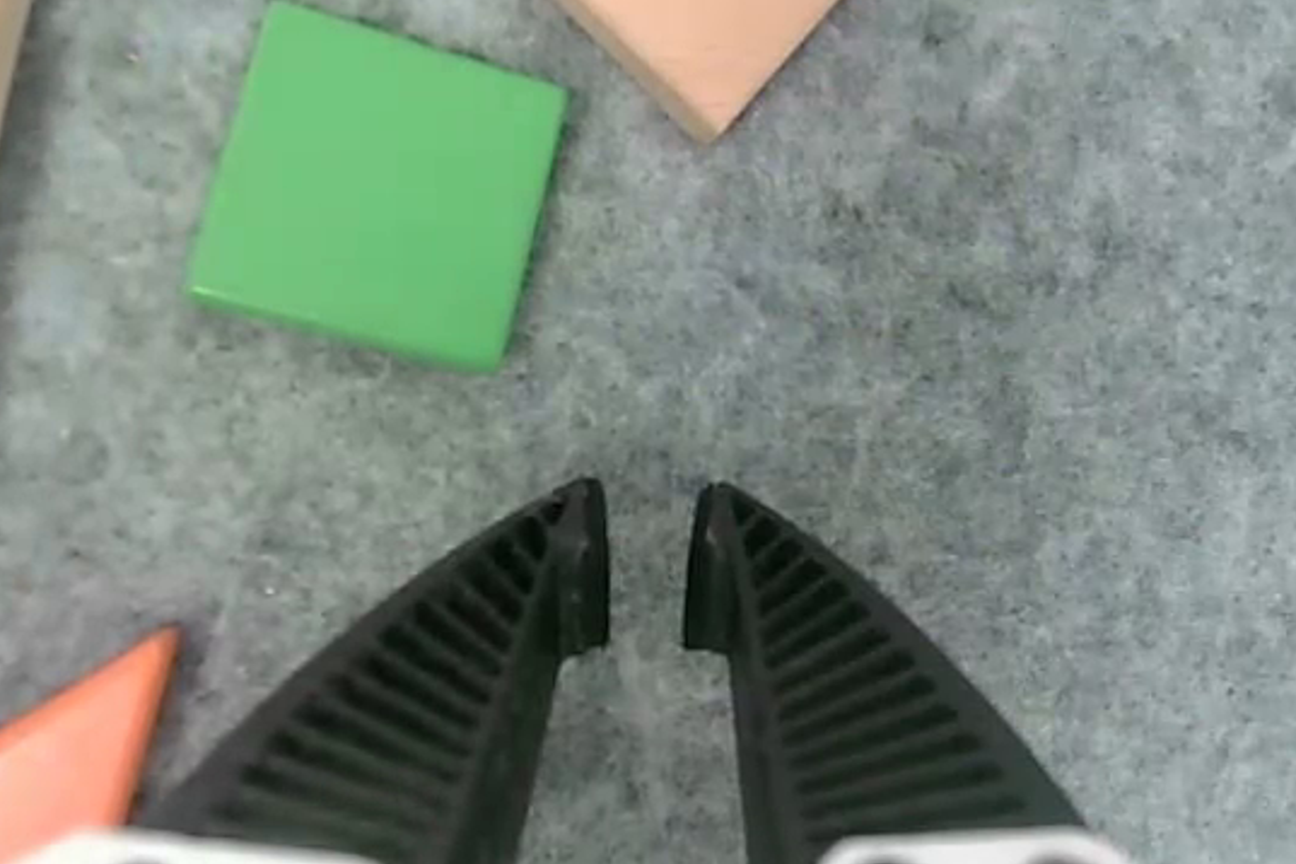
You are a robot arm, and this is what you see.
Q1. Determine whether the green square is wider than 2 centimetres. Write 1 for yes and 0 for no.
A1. 1

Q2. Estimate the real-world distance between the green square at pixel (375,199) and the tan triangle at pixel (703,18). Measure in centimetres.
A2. 4.5

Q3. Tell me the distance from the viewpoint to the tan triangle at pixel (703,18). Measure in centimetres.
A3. 13.3

